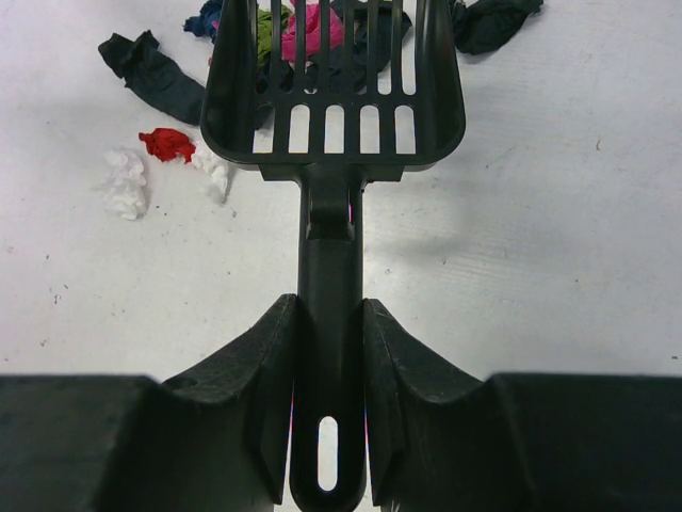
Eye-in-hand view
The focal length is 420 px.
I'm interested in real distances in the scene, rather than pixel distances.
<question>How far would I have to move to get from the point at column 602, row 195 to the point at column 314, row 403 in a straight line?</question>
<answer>22 centimetres.</answer>
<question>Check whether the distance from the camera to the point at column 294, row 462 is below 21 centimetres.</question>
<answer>Yes.</answer>
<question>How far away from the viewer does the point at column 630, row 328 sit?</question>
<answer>24 centimetres.</answer>
